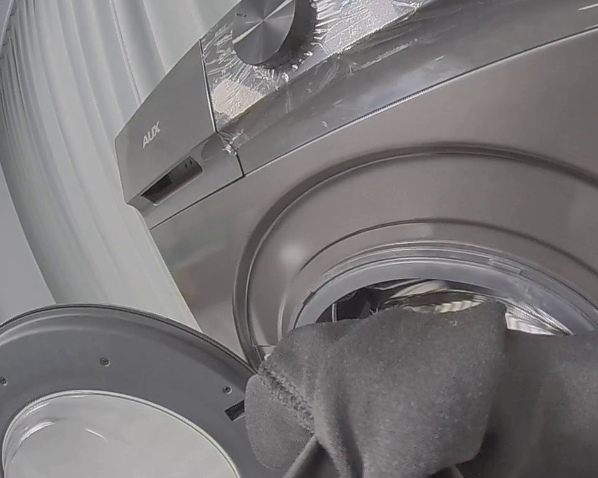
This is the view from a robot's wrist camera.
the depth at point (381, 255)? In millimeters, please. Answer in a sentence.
In camera coordinates, point (381, 255) has a depth of 223 mm.

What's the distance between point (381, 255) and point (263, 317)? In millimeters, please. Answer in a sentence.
The segment joining point (381, 255) and point (263, 317) has a length of 170 mm.

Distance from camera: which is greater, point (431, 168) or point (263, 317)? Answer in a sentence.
Given point (431, 168) and point (263, 317), the farther one from the lens is point (263, 317).

